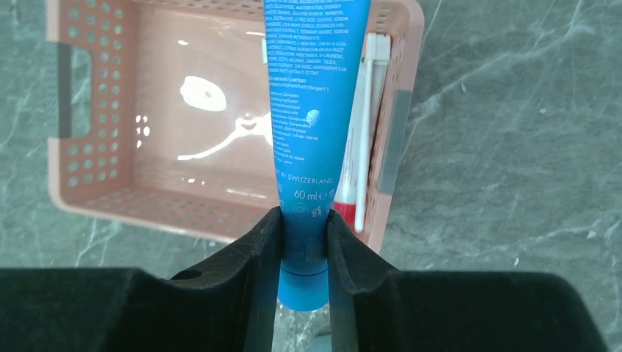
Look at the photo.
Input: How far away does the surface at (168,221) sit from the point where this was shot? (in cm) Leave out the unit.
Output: 28.5
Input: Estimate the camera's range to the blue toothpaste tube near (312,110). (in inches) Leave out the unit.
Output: 4.6
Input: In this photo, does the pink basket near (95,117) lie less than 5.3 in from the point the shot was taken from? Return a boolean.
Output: False
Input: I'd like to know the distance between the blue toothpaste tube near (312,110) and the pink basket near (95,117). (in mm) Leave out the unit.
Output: 286
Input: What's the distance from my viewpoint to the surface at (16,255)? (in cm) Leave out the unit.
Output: 40.2
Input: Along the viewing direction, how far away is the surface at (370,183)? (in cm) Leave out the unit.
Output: 29.5
